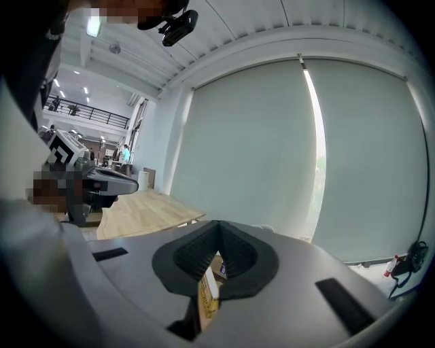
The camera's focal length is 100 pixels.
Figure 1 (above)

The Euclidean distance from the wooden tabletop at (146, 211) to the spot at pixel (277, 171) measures 1.14 metres.
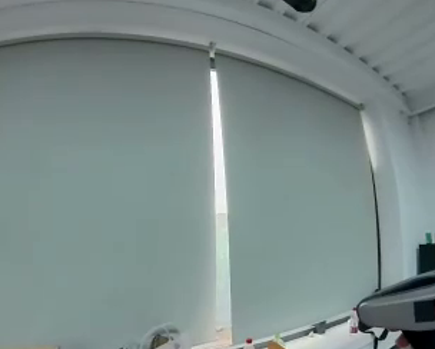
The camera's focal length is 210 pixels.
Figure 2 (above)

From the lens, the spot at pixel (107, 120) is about 1.19 metres away.
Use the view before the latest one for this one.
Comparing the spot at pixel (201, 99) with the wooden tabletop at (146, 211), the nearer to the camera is the wooden tabletop at (146, 211).
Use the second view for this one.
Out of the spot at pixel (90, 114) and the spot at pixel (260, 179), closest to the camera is the spot at pixel (90, 114).
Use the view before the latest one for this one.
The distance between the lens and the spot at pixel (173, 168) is 1.57 metres.
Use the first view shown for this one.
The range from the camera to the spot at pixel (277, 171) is 0.84 metres.
